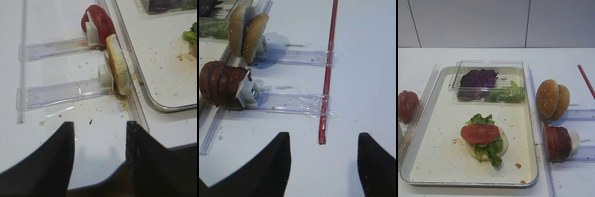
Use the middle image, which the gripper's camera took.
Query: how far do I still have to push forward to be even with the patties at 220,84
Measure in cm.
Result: 16.5 centimeters.
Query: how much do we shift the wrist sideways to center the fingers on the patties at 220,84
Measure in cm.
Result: Left 14.5 centimeters.
